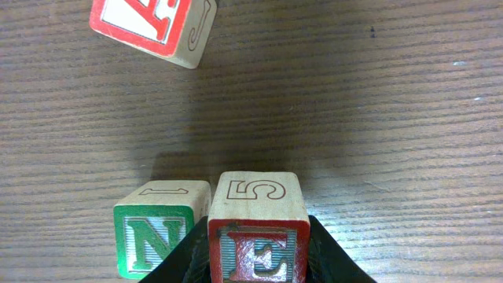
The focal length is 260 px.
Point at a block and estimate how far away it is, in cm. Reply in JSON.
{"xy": [257, 219], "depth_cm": 7.2}
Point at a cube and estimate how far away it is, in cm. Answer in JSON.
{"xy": [163, 27], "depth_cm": 8.1}
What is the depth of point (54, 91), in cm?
11.6
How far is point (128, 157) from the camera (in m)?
0.119
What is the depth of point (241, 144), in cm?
11.6
